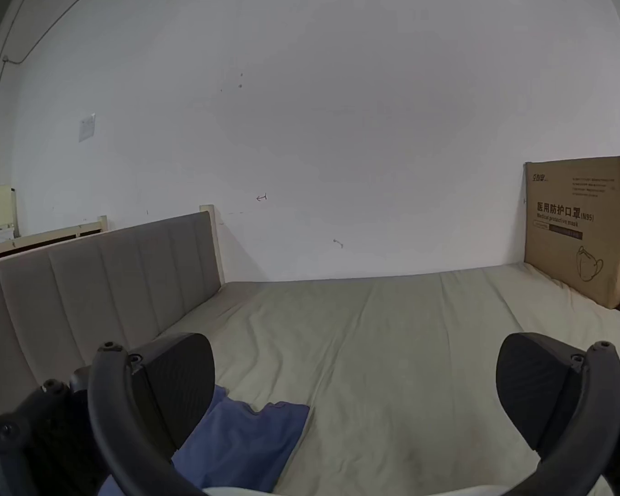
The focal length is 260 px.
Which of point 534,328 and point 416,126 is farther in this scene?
point 416,126

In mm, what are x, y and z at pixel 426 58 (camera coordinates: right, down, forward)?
(492, -838, 853)

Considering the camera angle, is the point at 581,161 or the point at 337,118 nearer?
the point at 581,161

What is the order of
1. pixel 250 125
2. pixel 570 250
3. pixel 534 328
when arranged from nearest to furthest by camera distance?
1. pixel 534 328
2. pixel 570 250
3. pixel 250 125

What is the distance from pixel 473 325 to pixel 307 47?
1.290 meters

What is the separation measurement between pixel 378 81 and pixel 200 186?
96.7cm

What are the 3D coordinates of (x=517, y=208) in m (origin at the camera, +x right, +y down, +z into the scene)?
(0.965, -0.162, 0.937)

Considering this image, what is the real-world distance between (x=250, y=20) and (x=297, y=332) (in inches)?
55.96

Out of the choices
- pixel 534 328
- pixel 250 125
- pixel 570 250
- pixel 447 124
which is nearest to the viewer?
pixel 534 328

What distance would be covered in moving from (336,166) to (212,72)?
2.677 ft

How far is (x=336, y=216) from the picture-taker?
1.112 meters

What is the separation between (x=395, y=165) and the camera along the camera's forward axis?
101.0cm

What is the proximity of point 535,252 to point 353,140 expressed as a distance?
0.999 metres

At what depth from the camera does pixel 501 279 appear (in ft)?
2.823

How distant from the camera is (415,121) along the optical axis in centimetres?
94.4

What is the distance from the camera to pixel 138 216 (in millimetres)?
1329

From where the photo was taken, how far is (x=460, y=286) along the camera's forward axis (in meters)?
0.892

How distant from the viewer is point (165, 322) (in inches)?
31.88

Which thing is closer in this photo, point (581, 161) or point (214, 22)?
point (581, 161)

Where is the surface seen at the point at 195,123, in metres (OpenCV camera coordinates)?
(-0.600, -0.596, 1.136)

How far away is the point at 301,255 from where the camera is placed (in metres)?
1.185

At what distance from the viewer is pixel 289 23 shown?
928 mm

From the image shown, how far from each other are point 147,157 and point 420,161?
142.5cm
